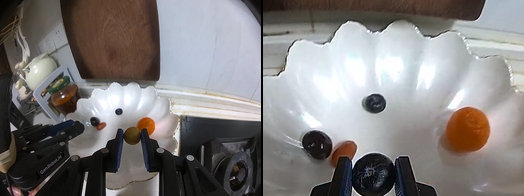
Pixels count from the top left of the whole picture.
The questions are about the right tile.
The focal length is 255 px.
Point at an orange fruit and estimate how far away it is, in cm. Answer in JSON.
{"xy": [467, 129], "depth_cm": 23.1}
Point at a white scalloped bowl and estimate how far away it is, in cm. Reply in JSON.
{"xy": [497, 93], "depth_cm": 25.9}
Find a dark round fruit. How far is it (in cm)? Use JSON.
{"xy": [374, 175], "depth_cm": 11.6}
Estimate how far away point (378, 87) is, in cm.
28.8
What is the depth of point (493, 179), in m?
0.224
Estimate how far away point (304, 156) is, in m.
0.229
